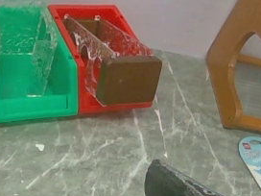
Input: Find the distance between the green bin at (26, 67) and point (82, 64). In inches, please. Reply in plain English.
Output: Approximately 4.7 in.
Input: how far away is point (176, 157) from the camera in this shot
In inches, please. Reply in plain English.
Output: Maybe 23.9 in.
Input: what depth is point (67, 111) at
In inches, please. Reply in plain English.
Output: 22.1 in from the camera.
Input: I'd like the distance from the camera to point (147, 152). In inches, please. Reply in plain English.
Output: Close to 23.5 in.
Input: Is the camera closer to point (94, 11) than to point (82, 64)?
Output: no
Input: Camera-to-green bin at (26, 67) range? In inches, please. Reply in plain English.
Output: Its depth is about 24.9 in.
